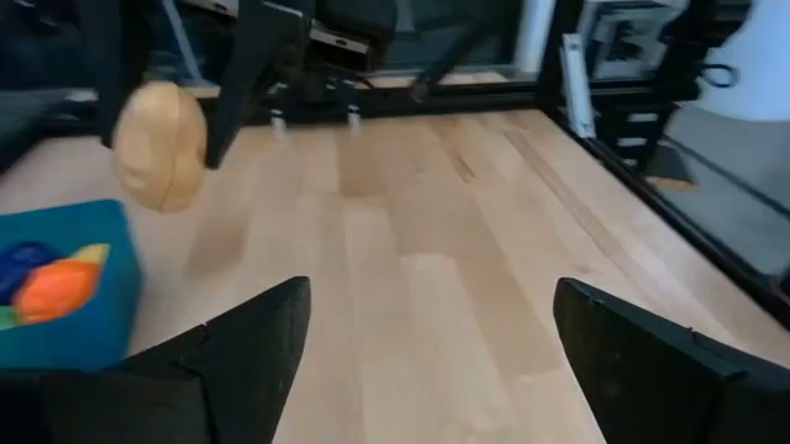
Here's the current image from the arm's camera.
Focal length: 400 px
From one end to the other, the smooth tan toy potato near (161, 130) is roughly 5.6 cm.
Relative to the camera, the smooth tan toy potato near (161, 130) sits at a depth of 16.6 cm.
